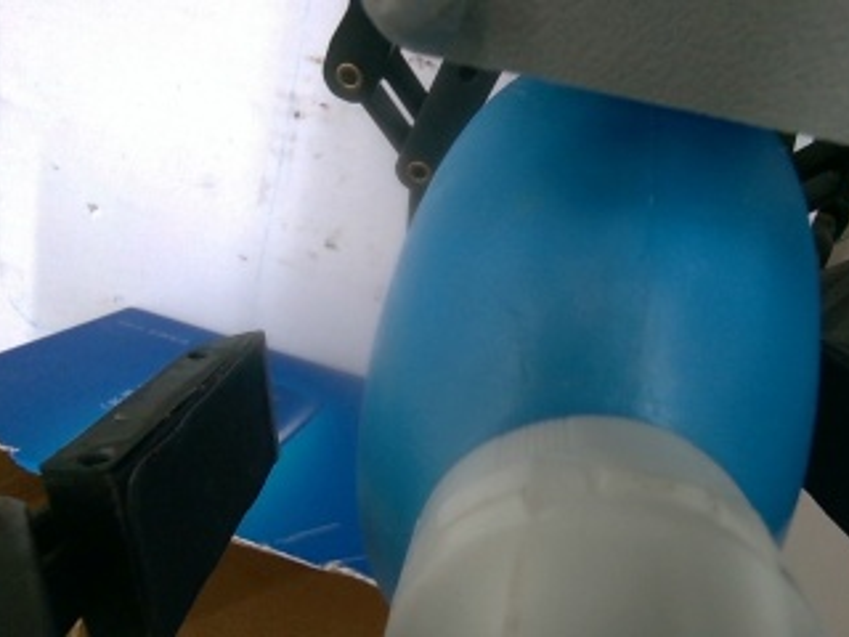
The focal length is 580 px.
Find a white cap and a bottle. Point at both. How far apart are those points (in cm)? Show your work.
White cap: pixel (592, 534), depth ≈ 5.0 cm
Bottle: pixel (592, 391), depth ≈ 6.8 cm
Offset across the image ≈ 1.1 cm
Depth offset = 6.8 − 5.0 = 1.8 cm
Total distance = √(offset across the image² + depth offset²) = √(1.1² + 1.8²) = 2.1 cm
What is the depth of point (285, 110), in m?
0.332
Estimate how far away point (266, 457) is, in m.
0.097
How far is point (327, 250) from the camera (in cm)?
35.6
